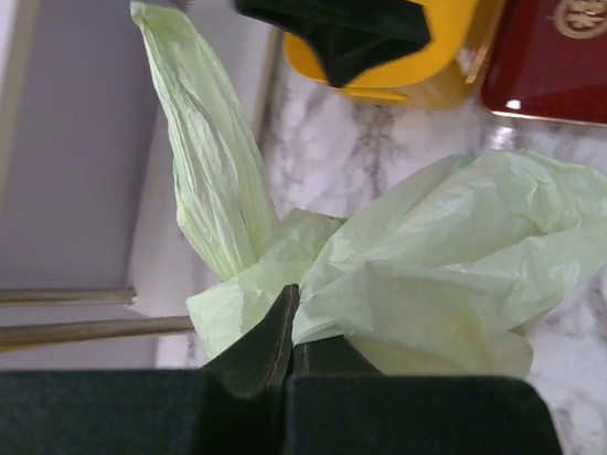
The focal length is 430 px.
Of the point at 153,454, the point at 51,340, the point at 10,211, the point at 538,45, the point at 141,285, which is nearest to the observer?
the point at 153,454

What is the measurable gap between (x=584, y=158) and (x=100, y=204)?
2.046 ft

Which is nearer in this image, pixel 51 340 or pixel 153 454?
pixel 153 454

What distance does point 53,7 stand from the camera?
1.874ft

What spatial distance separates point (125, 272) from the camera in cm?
69.0

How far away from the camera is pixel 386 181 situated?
1.755 ft

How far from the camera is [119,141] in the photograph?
662 millimetres

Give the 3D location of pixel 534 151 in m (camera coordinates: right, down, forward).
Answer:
(0.244, -0.080, 0.447)

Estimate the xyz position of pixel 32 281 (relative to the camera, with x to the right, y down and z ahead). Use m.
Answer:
(-0.356, 0.071, 0.576)

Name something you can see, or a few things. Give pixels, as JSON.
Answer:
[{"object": "green bag", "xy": [461, 258]}]

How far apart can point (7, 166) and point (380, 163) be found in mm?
385

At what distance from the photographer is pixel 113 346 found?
0.671 metres

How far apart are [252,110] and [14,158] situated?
0.301 m

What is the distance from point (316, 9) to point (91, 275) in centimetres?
58.8

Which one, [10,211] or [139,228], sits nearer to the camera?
[10,211]

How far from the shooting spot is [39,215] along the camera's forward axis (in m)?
0.578

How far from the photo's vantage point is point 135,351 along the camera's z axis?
0.704 meters

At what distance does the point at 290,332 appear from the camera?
0.100 metres
